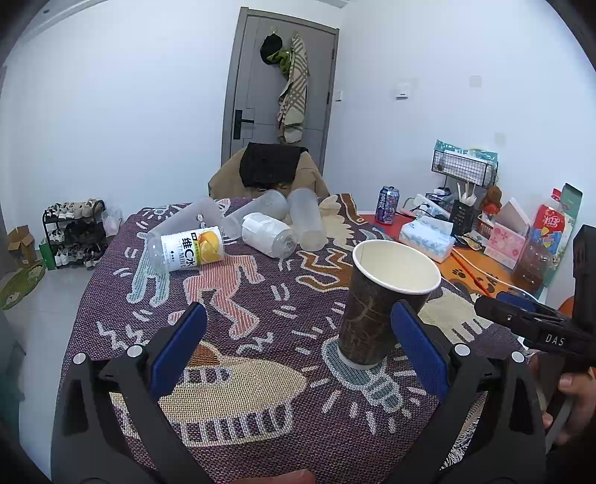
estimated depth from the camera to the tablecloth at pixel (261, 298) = 334 mm.
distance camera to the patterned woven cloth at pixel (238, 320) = 285 mm.
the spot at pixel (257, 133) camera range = 1674 mm.
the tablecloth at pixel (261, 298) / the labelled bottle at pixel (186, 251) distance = 143 mm.
